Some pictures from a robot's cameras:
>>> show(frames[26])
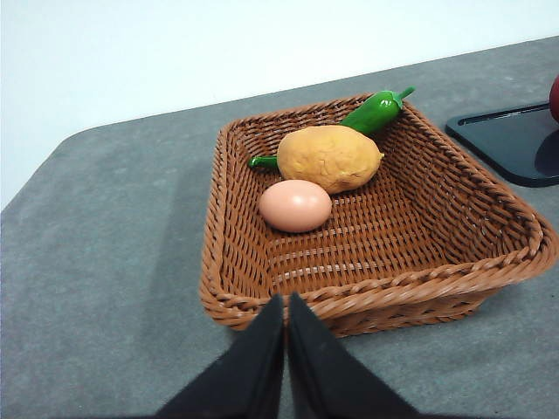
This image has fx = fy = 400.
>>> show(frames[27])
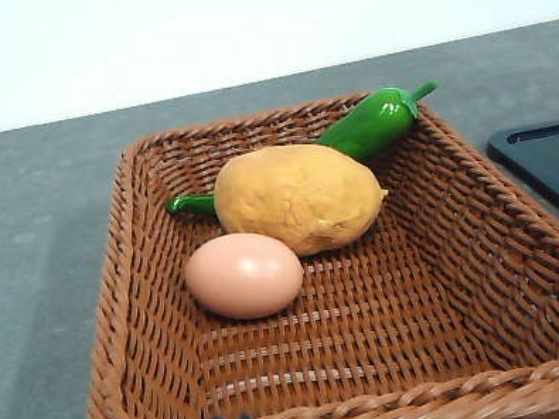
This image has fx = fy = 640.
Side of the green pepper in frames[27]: right.
